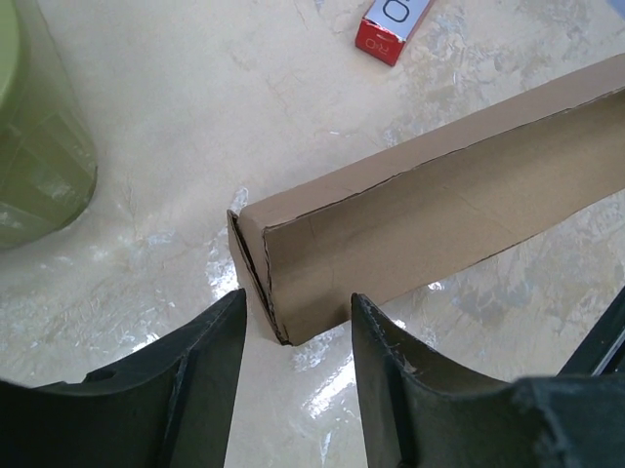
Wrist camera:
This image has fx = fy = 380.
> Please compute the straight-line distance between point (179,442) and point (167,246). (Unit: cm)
27.6 centimetres
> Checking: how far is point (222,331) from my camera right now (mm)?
105 millimetres
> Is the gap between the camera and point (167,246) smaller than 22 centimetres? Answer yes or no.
No
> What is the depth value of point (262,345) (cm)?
32.4 centimetres
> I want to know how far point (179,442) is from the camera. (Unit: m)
0.073 metres
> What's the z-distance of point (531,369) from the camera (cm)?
36.5 centimetres
